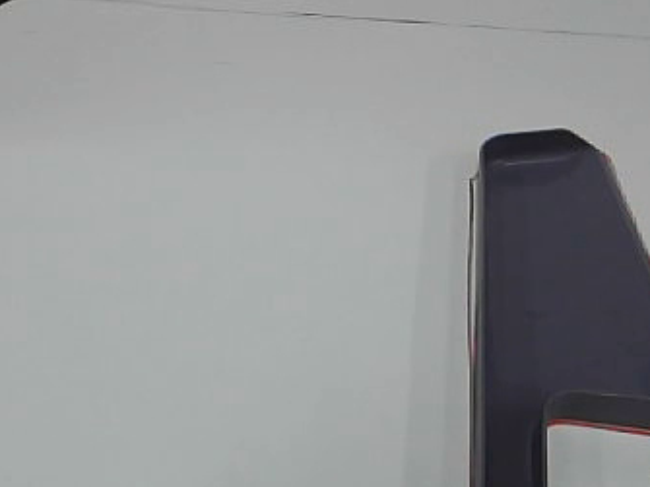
### Given point column 621, row 324 and point column 344, row 453, return the one farther from the camera.
A: point column 621, row 324
B: point column 344, row 453
A

### Say the depth of point column 183, row 227.
A: 851 mm
B: 2240 mm
C: 1381 mm
D: 525 mm
D

### distance camera point column 472, row 194
A: 2233 mm
B: 563 mm
C: 1121 mm
D: 282 mm
B

### I'd like to know the distance between point column 472, row 194 and point column 621, row 324.
A: 57 mm
B: 118 mm
B

### Is point column 602, row 134 less than 400 mm from the camera?
A: Yes
B: No
B

### What is the true 3D distance from point column 344, row 453 to point column 602, row 134?
A: 96 mm
B: 298 mm
C: 54 mm
D: 169 mm
B

### Give the depth of point column 321, row 152 relative to the camera.
A: 289 mm
B: 1163 mm
C: 2331 mm
D: 580 mm
D

### Estimate the distance between the camera and point column 18, row 136.
A: 570 mm
B: 820 mm
A

